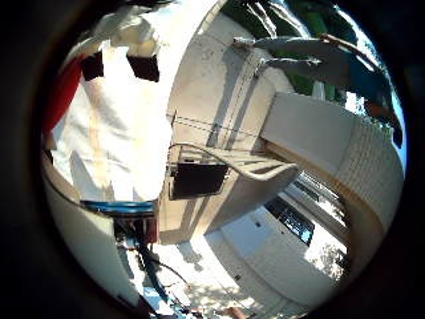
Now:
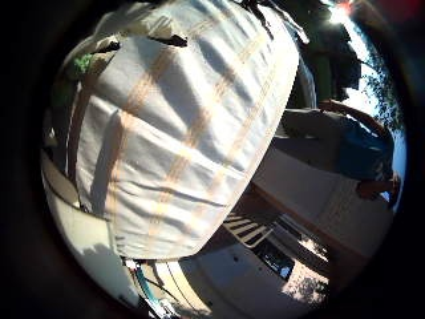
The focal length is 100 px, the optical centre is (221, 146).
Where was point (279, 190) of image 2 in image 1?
[294, 142]
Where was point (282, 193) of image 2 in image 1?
[298, 144]
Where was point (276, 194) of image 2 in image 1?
[292, 146]
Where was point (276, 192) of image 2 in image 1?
[292, 144]
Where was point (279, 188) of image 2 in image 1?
[294, 139]
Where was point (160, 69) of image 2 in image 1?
moved
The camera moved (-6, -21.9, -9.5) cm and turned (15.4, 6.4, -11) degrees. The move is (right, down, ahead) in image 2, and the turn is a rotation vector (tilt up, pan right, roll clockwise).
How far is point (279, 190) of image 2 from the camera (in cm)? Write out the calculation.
Match in image 1: (294, 142)
Lens distortion: too large to triangulate
Depth by eye: about 123.6 cm
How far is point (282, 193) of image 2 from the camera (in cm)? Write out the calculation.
Match in image 1: (298, 144)
Lens distortion: too large to triangulate
Depth by eye: about 119.4 cm
